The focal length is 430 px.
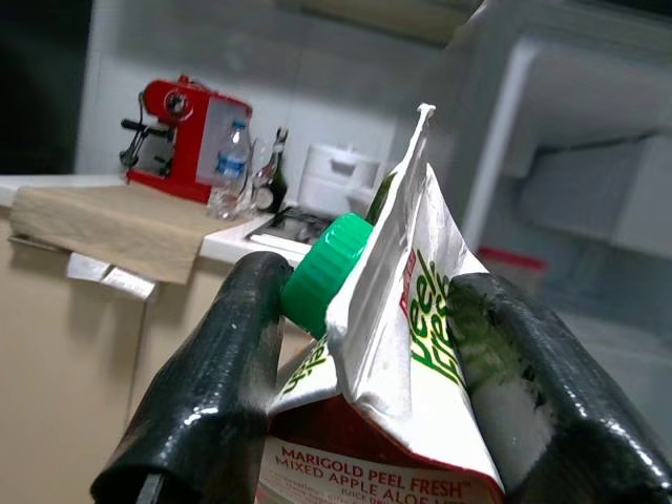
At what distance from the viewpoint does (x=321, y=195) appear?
1028 mm

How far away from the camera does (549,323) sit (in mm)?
71

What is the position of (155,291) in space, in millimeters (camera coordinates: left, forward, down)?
(324, 768, 79)

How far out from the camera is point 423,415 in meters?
0.072

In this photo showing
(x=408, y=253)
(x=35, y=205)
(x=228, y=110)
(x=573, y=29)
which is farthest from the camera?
(x=228, y=110)

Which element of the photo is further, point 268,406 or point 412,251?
point 412,251

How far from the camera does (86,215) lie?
2.438 ft

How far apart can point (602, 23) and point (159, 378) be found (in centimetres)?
35.1

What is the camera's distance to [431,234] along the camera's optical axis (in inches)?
4.06

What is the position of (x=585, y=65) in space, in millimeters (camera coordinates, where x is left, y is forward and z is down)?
(-179, 301, -130)

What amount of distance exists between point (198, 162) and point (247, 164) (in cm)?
16.0

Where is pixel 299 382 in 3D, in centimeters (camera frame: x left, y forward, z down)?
(0.6, 7.1, 2.3)

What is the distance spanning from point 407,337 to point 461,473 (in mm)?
24

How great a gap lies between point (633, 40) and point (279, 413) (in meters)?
0.348

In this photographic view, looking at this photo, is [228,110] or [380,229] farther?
[228,110]

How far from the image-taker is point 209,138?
1.002 meters

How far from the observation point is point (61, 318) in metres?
0.796

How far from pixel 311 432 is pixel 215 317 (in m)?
0.027

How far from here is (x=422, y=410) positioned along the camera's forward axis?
7.2 cm

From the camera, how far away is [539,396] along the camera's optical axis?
6.2 centimetres

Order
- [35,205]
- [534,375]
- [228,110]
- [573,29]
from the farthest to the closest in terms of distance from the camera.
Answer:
[228,110], [35,205], [573,29], [534,375]

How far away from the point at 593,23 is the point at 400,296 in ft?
1.009
